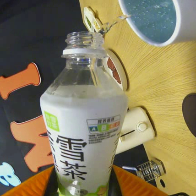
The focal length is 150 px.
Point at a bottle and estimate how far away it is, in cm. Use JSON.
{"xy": [83, 126], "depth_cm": 8.2}
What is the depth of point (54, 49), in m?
0.793
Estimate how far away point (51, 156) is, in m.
0.757
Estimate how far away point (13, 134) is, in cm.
79.5
